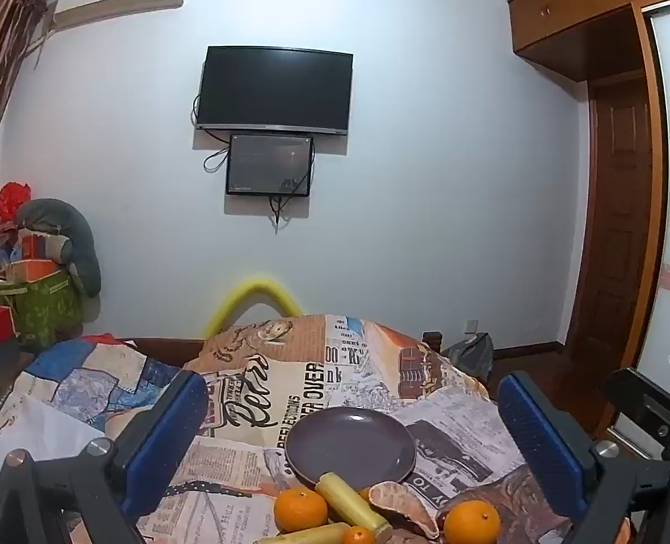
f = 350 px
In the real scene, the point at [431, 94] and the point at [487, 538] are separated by 1.91 metres, point to point.
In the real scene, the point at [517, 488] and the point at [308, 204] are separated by 1.50 metres, point to point.
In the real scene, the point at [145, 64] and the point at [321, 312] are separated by 1.63 metres, point to point.
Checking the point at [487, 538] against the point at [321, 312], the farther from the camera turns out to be the point at [321, 312].
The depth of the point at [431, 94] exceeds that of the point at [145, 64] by 0.30 metres.
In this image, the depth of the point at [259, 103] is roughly 1.47 metres.
